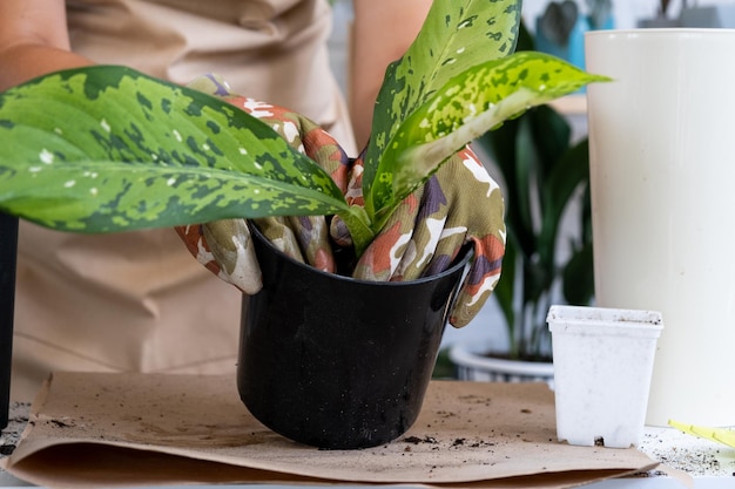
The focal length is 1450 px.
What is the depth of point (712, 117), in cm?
108.2
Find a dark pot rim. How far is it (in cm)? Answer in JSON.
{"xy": [452, 269], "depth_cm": 93.5}
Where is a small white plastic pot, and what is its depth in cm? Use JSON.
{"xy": [602, 373], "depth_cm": 99.6}
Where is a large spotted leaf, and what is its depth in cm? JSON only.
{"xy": [469, 115], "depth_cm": 83.7}
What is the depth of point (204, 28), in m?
1.444
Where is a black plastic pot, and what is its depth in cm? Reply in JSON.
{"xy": [338, 351], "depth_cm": 92.1}
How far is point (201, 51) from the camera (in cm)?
143.9
